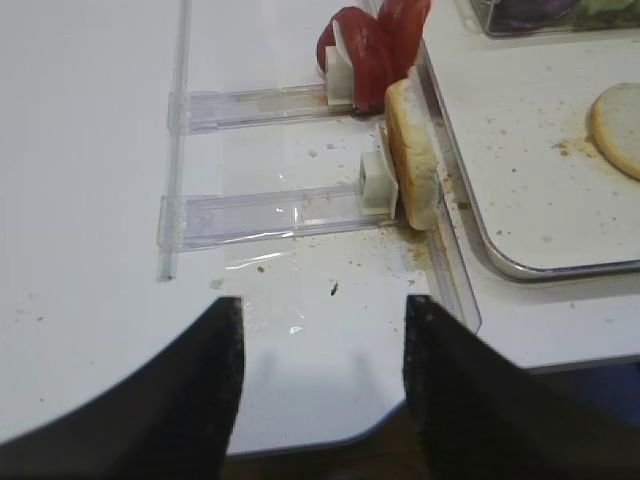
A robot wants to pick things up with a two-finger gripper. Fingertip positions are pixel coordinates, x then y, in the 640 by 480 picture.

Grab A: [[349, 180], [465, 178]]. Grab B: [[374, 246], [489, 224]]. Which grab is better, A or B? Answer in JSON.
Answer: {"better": "A", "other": "misses"}

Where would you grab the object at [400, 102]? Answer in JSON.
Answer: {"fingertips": [[355, 153], [443, 149]]}

